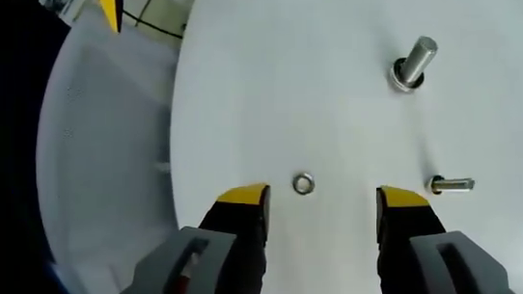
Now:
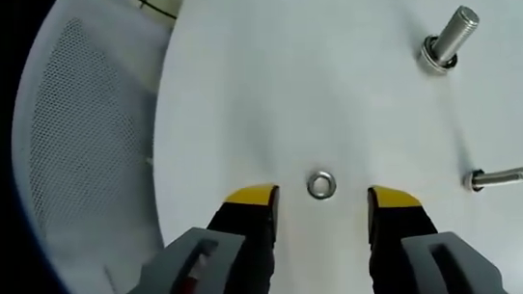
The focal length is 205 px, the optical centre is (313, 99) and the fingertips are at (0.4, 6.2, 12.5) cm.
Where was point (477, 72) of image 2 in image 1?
[448, 86]
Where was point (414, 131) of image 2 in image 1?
[381, 142]
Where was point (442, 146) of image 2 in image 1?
[406, 154]
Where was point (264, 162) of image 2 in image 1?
[260, 166]
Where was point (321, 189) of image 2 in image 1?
[303, 186]
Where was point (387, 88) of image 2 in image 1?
[359, 106]
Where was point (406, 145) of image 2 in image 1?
[374, 153]
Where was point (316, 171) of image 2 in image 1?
[300, 173]
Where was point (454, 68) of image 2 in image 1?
[421, 87]
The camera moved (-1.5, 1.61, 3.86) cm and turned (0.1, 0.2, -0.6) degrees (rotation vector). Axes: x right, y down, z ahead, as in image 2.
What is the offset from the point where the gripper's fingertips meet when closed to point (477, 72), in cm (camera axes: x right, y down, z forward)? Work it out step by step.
Match in image 1: (448, 86)
Lens distortion: too large to triangulate
Estimated depth ≈ 15.8 cm
Right of the camera ≈ 16.6 cm
Down from the camera ≈ -2.8 cm
Offset = (right, down, depth) - fingertips = (16.6, -2.8, 15.8) - (0.4, 6.2, 12.5) = (16.2, -9.0, 3.3) cm
Would the fingertips close on that exact spot? no
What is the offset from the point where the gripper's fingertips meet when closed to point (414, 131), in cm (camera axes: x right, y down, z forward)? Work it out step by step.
Match in image 1: (381, 142)
Lens distortion: too large to triangulate
Estimated depth ≈ 13.9 cm
Right of the camera ≈ 7.5 cm
Down from the camera ≈ 2.4 cm
Offset = (right, down, depth) - fingertips = (7.5, 2.4, 13.9) - (0.4, 6.2, 12.5) = (7.1, -3.8, 1.4) cm
Would the fingertips close on that exact spot? no
